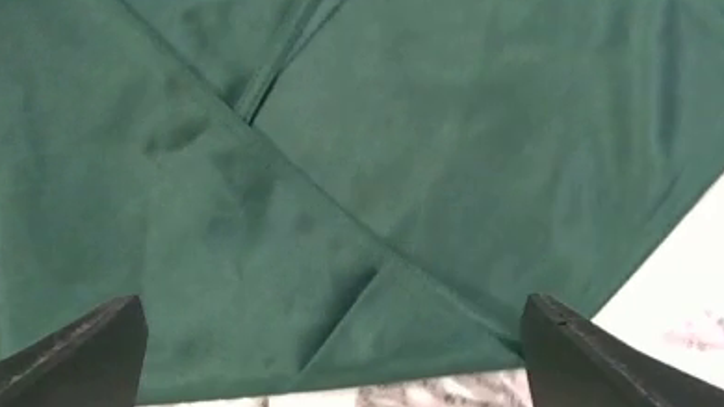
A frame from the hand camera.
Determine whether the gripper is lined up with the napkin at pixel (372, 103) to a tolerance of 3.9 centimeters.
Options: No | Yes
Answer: No
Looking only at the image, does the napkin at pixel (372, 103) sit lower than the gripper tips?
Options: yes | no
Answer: no
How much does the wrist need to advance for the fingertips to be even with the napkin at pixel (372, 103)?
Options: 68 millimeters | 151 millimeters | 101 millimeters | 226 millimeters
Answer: 151 millimeters
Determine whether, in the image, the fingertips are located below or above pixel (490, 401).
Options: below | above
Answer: above
